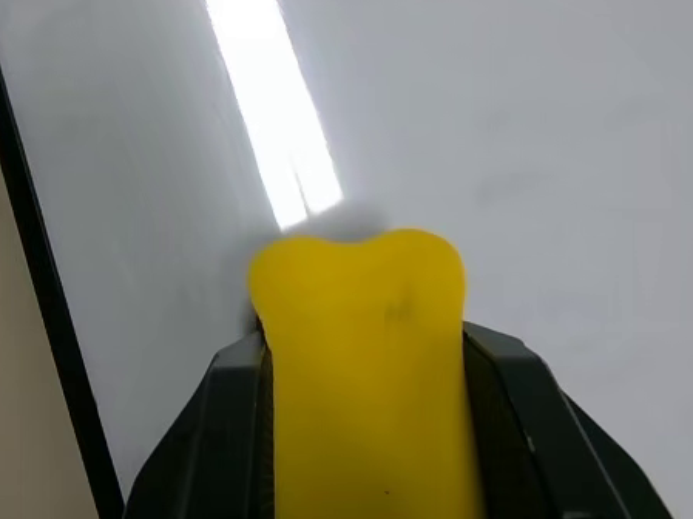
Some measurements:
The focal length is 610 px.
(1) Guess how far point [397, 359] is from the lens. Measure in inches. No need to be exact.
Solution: Seen from the camera, point [397, 359] lies at a depth of 3 inches.
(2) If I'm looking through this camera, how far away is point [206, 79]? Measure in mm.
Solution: The distance from the camera to point [206, 79] is 114 millimetres.
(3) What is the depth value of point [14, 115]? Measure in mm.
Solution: The z-distance from the camera to point [14, 115] is 106 millimetres.
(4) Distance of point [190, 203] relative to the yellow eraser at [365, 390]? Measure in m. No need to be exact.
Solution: Going straight from the yellow eraser at [365, 390] to point [190, 203] covers 0.05 metres.
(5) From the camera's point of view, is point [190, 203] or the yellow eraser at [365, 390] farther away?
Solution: From the camera's viewpoint, the farther of the yellow eraser at [365, 390] and point [190, 203] is point [190, 203].
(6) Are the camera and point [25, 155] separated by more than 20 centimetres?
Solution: No.
